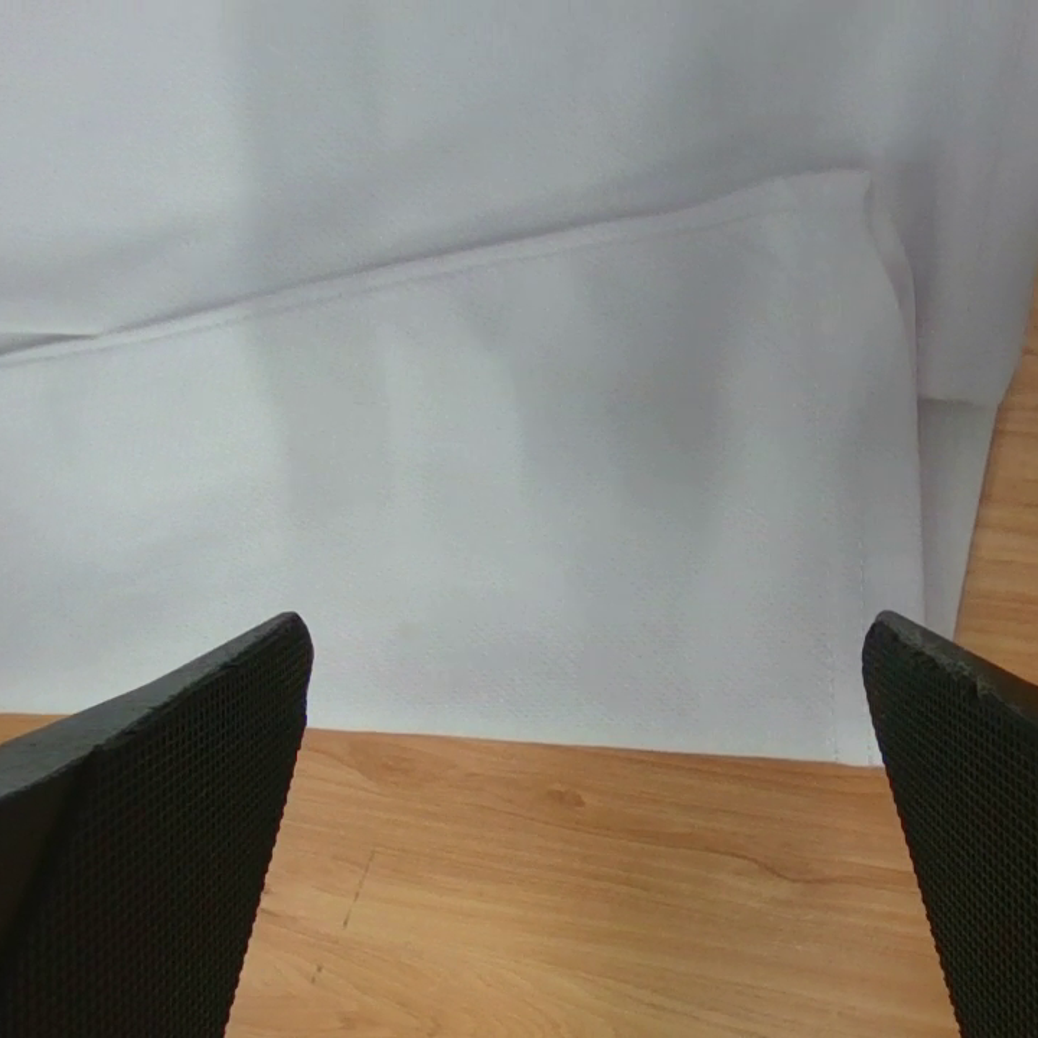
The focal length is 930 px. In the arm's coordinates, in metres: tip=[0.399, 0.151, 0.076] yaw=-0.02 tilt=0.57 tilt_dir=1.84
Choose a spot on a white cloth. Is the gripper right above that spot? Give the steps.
White cloth: at (532, 451)
Going straight down, the gripper lands at: (643, 508)
Error right in the image ≈ -0.024 m
Error up in the image ≈ 0.013 m
Image right, in the arm's axes = (cos(yaw), sin(yaw)) = (cos(-0.02), sin(-0.02)) = (1.000, -0.020)
Image up, in the arm's axes = (-sin(yaw), cos(yaw)) = (0.020, 1.000)
Move = error right * image right + error up * image up = -0.024 * (1.000, -0.020) + 0.013 * (0.020, 1.000) = (-0.024, 0.013) m
New position = tip + move = (0.399, 0.151) + (-0.024, 0.013) = (0.375, 0.164) m
Distance to move = sqrt((-0.024)^2 + 0.013^2) = 0.027 m
Lined up (within 0.02 m)? 0.027 >= 0.02, so no
